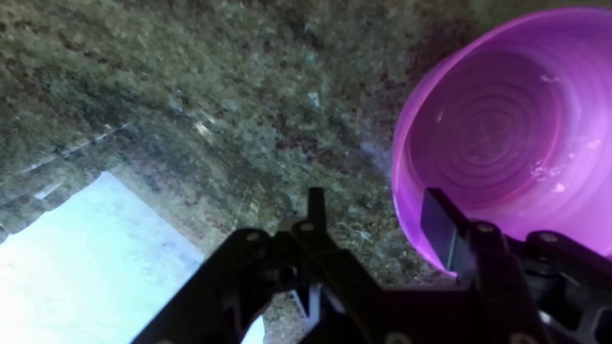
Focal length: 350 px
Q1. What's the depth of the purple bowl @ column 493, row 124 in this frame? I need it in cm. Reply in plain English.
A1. The range from the camera to the purple bowl @ column 493, row 124 is 18 cm.

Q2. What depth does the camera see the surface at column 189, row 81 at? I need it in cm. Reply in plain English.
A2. The surface at column 189, row 81 appears at a camera distance of 17 cm.

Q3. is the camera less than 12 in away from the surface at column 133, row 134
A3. Yes.

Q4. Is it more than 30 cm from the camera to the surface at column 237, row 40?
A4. No.

